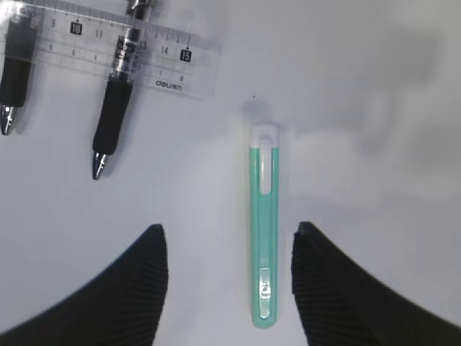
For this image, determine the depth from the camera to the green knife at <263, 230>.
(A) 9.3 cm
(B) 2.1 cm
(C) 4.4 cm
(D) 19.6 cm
D
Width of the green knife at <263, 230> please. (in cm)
1.5 cm
